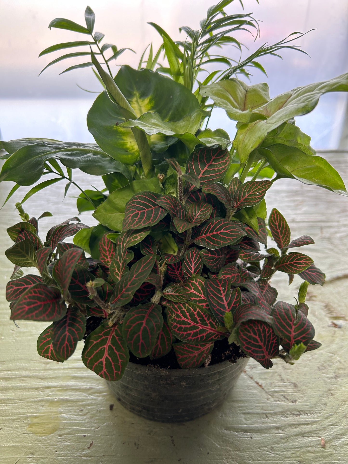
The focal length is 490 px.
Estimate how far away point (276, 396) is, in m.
0.484
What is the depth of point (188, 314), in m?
0.373
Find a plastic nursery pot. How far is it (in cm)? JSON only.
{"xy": [176, 390], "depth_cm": 40.8}
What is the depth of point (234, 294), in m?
0.373
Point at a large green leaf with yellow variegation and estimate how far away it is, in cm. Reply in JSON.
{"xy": [141, 102], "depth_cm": 41.5}
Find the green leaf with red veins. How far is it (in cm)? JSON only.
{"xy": [106, 352], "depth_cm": 35.4}
